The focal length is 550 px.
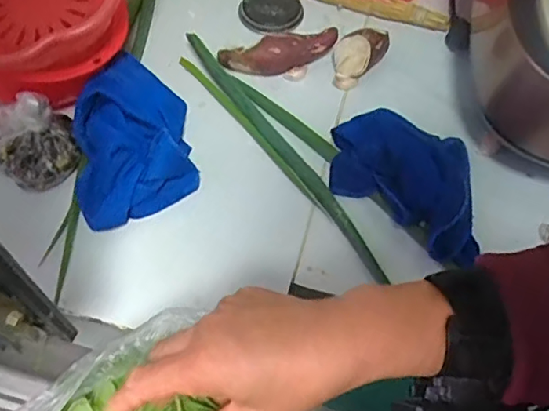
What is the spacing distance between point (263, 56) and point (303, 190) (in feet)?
0.574

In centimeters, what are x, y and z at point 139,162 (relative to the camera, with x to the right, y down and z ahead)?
(-13.8, -4.4, 55.9)

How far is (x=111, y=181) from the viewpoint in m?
0.556

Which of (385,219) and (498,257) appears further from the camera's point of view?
(385,219)

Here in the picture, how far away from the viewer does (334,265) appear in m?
0.548

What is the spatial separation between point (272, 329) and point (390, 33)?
1.726 feet

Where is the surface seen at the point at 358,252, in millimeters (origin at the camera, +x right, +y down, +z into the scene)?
(85, 47, 550)

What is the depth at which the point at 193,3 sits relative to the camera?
0.839 m

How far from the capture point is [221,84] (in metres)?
0.651

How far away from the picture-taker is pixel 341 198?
581 mm

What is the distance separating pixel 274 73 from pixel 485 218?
297 mm

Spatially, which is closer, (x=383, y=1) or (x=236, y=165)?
(x=236, y=165)

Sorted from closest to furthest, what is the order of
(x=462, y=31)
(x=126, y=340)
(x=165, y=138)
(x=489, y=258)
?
(x=489, y=258) < (x=126, y=340) < (x=165, y=138) < (x=462, y=31)

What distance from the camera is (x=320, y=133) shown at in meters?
0.622

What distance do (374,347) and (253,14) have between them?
1.774ft

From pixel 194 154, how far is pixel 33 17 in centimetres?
23.9

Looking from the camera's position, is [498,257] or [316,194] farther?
[316,194]

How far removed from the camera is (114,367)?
37.4 centimetres

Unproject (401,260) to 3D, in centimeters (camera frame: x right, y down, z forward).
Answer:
(12.8, 5.6, 54.9)

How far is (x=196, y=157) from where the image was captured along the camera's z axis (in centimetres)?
61.9

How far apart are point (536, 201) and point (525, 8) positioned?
0.691 feet

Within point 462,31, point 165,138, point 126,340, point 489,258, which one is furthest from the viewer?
point 462,31

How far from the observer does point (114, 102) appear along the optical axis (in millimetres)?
556
